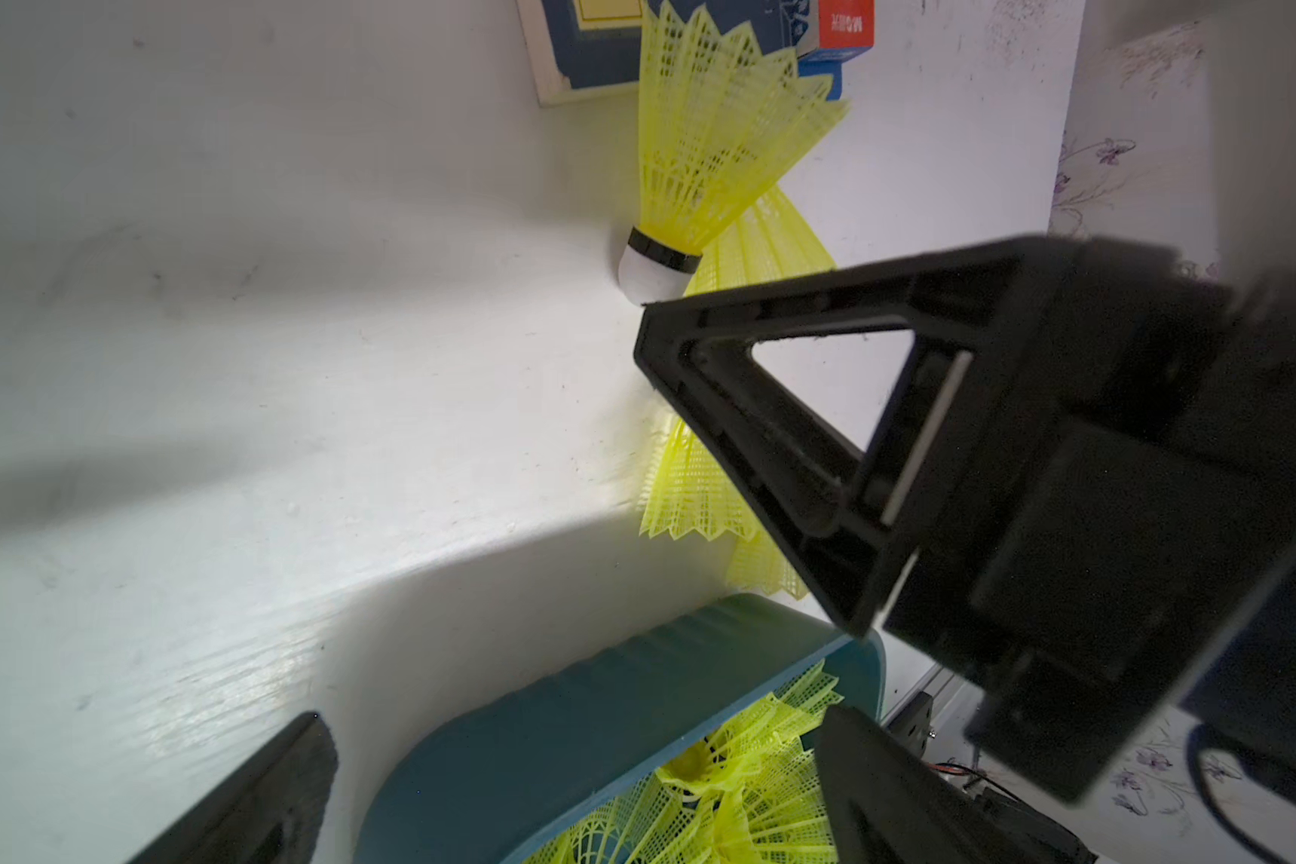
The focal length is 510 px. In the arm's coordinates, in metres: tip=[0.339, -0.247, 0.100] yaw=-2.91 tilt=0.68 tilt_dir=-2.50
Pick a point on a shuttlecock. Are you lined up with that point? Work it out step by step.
Shuttlecock: pixel (719, 761)
Going straight down, the gripper lands at: (424, 566)
Error right in the image ≈ 0.105 m
Error up in the image ≈ -0.099 m
Image right, in the arm's axes = (cos(yaw), sin(yaw)) = (cos(-2.91), sin(-2.91)) = (-0.973, -0.230)
Image up, in the arm's axes = (-sin(yaw), cos(yaw)) = (0.230, -0.973)
Move = error right · image right + error up · image up = 0.105 · (-0.973, -0.230) + (-0.099) · (0.230, -0.973) = (-0.125, 0.072) m
Target = tip + move = (0.339, -0.247) + (-0.125, 0.072) = (0.214, -0.175) m
Distance to move = √((-0.125)² + 0.072²) = 0.144 m
Lined up (within 0.02 m)? 0.144 ≥ 0.02, so no
